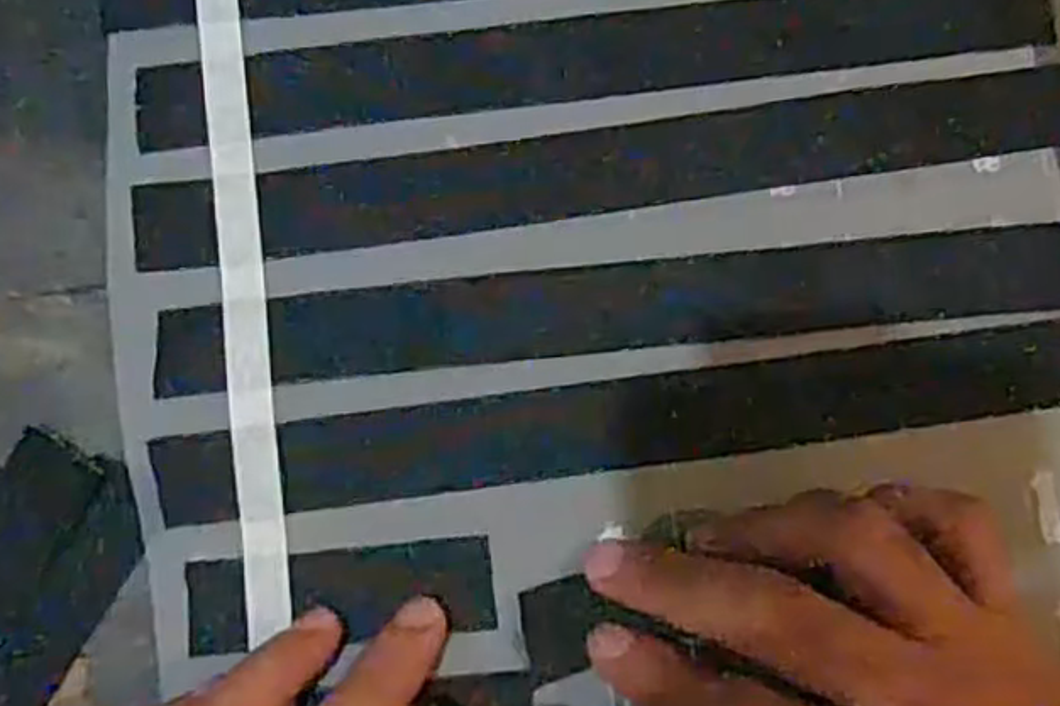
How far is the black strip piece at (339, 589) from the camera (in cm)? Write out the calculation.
Opposite edges: (186, 608), (493, 581)
True span ≈ 8.6 cm
Span in pixels = √((493 - 186)² + (608 - 581)²) = 308 px
Focal length ≈ 1050 px
Distance from the camera = focal length · true span / span in pixels = 1050 · 8.6 / 308 = 29.3 cm
